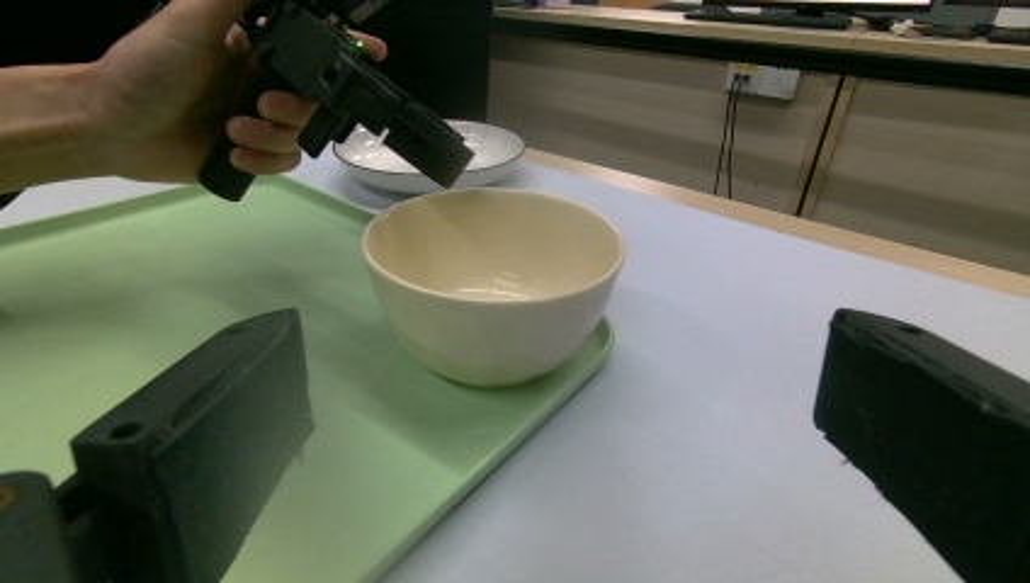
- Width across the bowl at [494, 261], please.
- Around 0.099 metres, I'd say.
